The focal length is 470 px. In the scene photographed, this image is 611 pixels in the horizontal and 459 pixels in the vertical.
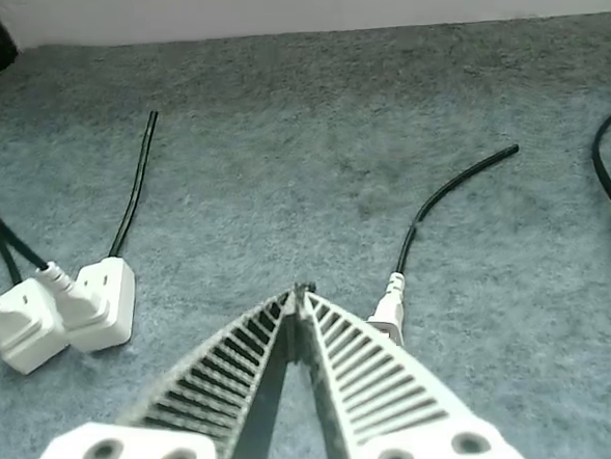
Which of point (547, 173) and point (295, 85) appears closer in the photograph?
point (547, 173)

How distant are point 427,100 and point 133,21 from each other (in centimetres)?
31.7

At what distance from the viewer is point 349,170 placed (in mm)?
312

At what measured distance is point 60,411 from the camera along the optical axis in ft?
0.789

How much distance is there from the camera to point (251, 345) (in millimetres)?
107

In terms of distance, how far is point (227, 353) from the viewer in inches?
3.93

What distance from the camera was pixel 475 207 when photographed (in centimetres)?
27.2

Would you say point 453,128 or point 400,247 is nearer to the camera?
point 400,247

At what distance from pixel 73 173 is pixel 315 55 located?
0.223 m

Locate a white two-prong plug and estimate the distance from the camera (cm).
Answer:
[388,308], 22.0 cm

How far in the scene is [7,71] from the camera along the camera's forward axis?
0.503 m

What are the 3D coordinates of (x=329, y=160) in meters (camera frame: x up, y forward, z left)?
(0.048, 0.322, -0.016)

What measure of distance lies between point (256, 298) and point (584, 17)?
34.7 cm

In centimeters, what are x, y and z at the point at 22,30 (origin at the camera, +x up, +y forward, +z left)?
(21.7, 51.5, 30.9)

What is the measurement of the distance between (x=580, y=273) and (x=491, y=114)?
13.4 centimetres

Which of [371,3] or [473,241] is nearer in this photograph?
[473,241]

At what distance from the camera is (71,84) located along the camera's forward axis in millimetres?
457

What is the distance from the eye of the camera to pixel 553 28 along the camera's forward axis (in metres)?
0.372
